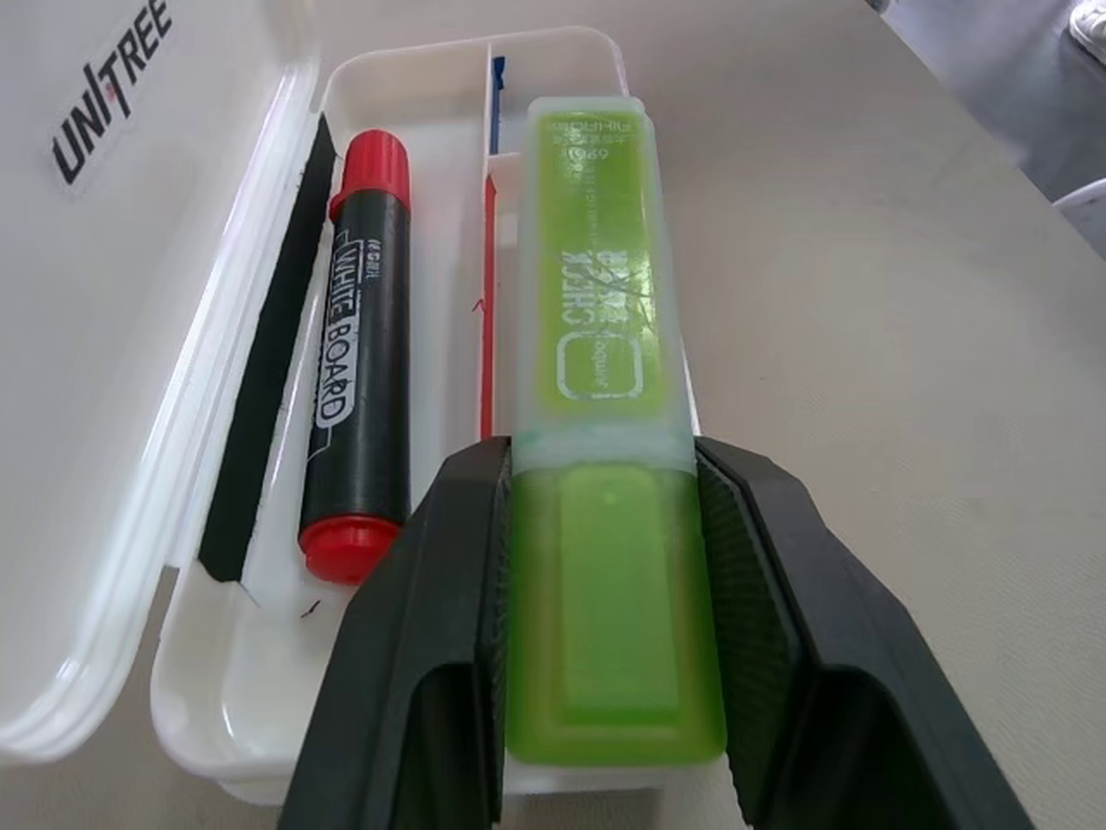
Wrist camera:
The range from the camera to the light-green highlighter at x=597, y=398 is 9.3 centimetres.
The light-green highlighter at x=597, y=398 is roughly 2.4 centimetres across.
